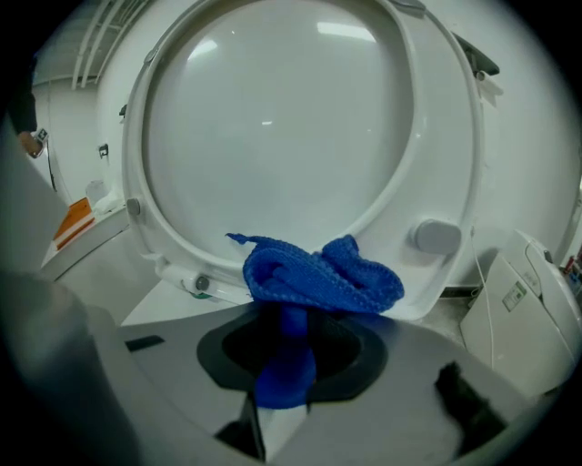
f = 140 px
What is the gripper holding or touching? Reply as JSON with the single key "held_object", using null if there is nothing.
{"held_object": "cloth"}
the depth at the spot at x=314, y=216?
The depth is 3.6 inches.
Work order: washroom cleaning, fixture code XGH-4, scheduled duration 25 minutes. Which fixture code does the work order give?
The work order gives the fixture code XGH-4.
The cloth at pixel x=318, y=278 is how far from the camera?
3.3 inches from the camera.
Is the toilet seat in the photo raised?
Yes, it is raised.
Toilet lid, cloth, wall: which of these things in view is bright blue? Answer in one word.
Cloth
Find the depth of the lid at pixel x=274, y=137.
Its depth is about 3.1 inches.
